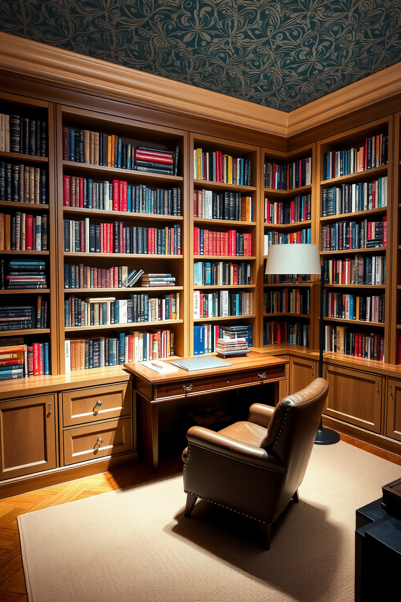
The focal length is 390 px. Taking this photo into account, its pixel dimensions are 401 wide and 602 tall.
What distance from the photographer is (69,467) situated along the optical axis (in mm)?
2750

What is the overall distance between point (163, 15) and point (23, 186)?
1.44 metres

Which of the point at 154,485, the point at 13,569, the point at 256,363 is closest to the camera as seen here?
the point at 13,569

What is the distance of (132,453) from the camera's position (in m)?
2.98

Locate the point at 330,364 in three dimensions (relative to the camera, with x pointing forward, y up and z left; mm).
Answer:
(3590, -591, -1207)

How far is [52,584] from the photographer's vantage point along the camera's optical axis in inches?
71.7

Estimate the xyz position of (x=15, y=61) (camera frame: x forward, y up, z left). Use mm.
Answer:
(2561, 1587, 1225)

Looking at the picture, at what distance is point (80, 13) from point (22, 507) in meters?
3.05

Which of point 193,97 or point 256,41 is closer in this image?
point 256,41

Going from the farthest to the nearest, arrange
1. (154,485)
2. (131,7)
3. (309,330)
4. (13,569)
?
1. (309,330)
2. (154,485)
3. (131,7)
4. (13,569)

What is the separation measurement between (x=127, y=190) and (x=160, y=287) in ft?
2.81

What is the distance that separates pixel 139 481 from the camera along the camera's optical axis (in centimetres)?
276

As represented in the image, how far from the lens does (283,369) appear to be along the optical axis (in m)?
3.31

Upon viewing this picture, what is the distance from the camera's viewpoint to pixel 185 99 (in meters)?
3.22

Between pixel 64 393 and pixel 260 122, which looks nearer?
pixel 64 393

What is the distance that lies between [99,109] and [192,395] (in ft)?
7.50

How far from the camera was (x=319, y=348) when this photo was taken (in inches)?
141

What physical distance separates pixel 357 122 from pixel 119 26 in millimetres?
2104

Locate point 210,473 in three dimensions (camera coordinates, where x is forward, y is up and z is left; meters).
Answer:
(2.19, -0.97, -0.06)

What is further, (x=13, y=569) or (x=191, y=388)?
(x=191, y=388)

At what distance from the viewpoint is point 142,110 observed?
313 centimetres

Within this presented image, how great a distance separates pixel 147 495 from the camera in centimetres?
258

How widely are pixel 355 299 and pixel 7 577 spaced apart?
3.19 m
